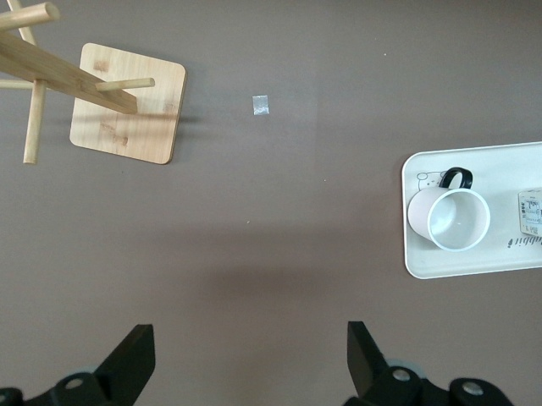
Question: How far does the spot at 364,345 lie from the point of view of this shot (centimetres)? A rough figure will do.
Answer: 13 cm

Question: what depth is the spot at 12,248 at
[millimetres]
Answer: 546 mm

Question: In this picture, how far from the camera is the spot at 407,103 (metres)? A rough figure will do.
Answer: 0.54 m

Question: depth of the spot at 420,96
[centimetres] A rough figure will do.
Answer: 54 cm

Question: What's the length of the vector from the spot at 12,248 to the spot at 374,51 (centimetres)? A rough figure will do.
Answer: 68 cm

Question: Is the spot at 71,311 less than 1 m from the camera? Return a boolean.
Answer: true

